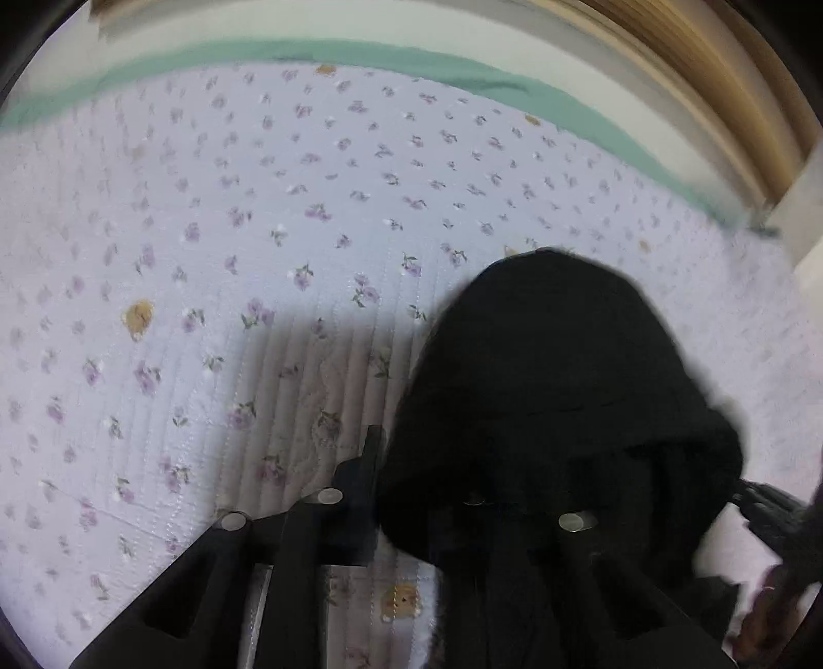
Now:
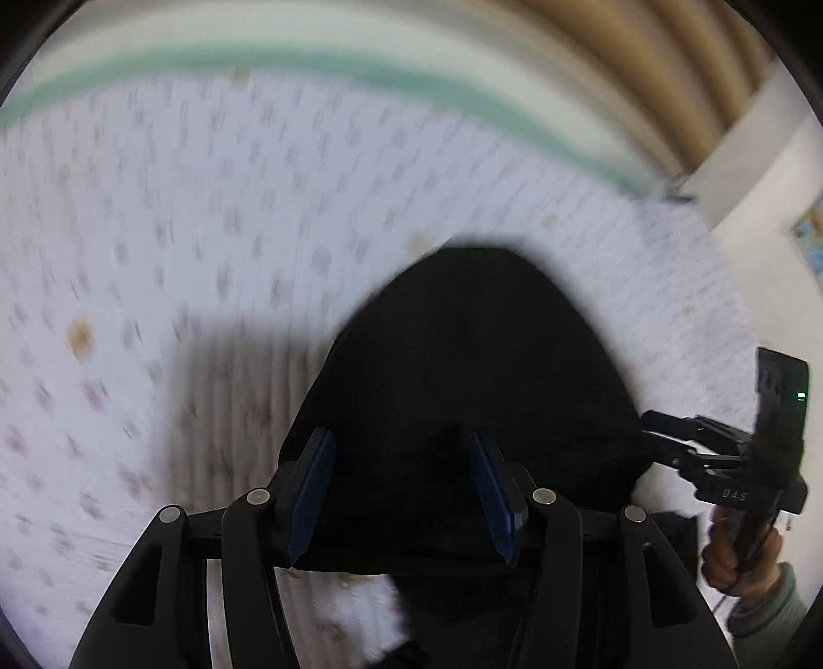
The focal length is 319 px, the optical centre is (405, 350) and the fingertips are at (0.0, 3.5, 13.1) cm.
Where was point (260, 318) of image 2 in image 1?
[340, 313]
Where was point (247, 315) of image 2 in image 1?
[325, 309]
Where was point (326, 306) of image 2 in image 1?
[415, 307]
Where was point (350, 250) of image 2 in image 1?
[442, 254]
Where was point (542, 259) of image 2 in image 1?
[635, 286]
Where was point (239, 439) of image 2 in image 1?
[300, 442]
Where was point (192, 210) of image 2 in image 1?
[272, 198]
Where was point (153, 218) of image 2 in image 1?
[230, 203]
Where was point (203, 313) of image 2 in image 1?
[276, 301]
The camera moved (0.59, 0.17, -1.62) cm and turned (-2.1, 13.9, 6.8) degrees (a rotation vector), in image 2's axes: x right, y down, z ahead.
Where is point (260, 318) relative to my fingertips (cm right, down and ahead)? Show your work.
In image 1: (340, 313)
Lens distortion: too large to triangulate
Depth by eye ≈ 17.1 cm
Right of the camera ≈ -8.4 cm
Down from the camera ≈ -1.9 cm
Offset = (right, down, depth) - fingertips = (-8.4, -1.9, 17.1) - (0.0, 3.5, 13.1) = (-8.4, -5.4, 4.0) cm
Between the fingers? no
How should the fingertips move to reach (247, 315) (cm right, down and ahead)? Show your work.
In image 1: (325, 309)
Lens distortion: too large to triangulate
Depth by eye ≈ 16.7 cm
Right of the camera ≈ -9.1 cm
Down from the camera ≈ -2.0 cm
Offset = (right, down, depth) - fingertips = (-9.1, -2.0, 16.7) - (0.0, 3.5, 13.1) = (-9.1, -5.5, 3.6) cm
Between the fingers? no
